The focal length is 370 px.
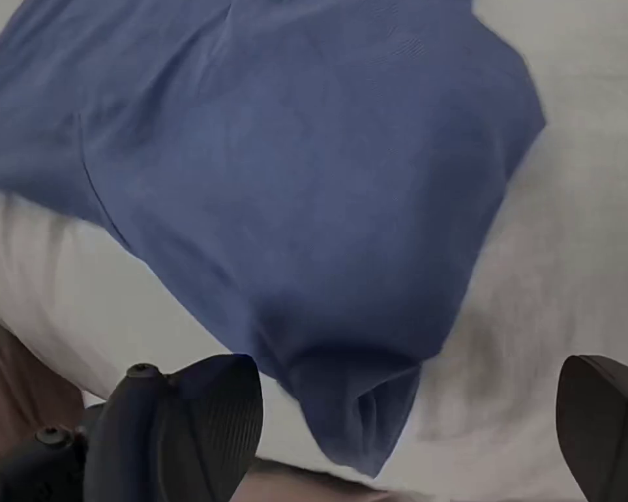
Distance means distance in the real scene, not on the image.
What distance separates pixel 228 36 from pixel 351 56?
0.08 meters

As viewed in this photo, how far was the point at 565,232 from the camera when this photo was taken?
0.11 meters

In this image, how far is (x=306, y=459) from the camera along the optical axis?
0.14 m

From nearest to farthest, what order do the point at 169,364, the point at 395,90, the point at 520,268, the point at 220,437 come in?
the point at 220,437, the point at 520,268, the point at 395,90, the point at 169,364

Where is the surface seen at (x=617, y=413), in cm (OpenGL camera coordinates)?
(6.6, -4.2, -6.1)

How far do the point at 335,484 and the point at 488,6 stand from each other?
0.751 ft

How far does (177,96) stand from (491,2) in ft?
0.55

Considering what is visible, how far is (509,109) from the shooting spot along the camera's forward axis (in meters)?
0.13

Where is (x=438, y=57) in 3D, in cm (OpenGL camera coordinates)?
(5.1, 8.2, -13.6)

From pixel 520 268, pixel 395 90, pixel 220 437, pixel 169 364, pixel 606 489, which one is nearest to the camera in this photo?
pixel 606 489

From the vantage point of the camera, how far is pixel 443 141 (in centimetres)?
12.9

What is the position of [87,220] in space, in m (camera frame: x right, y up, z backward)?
(-0.130, 0.012, -0.189)

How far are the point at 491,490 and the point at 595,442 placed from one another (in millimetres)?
69

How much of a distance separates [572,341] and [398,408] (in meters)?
0.07

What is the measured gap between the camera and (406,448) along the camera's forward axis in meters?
0.13

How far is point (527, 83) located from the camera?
4.94 inches

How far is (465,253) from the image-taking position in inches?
4.88

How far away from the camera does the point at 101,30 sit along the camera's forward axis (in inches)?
8.69

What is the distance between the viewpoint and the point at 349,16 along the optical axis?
0.16 metres

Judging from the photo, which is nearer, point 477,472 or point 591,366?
point 591,366

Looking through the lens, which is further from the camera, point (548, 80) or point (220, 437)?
point (548, 80)

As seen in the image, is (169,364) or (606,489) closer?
(606,489)

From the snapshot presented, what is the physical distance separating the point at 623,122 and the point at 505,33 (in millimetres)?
69
